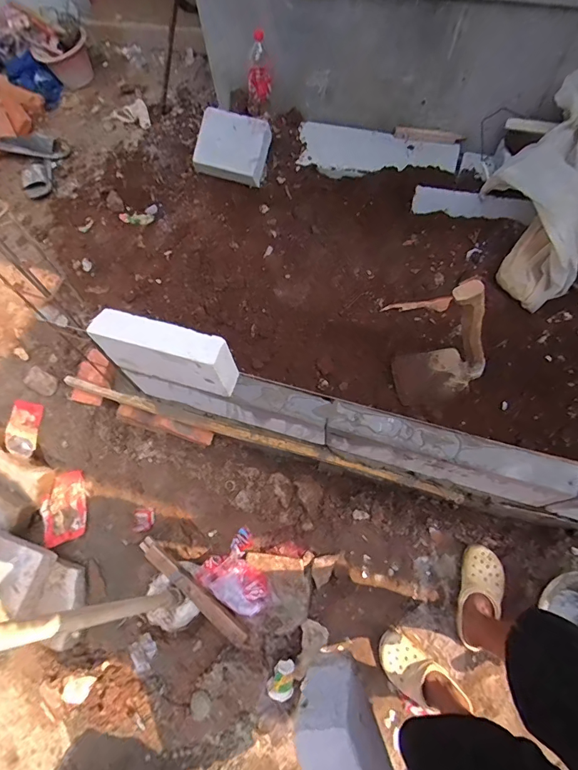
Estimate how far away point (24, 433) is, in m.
1.50
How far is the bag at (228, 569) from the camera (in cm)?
119.1
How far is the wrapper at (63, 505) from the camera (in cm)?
137.5
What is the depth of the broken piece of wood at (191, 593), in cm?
111.8
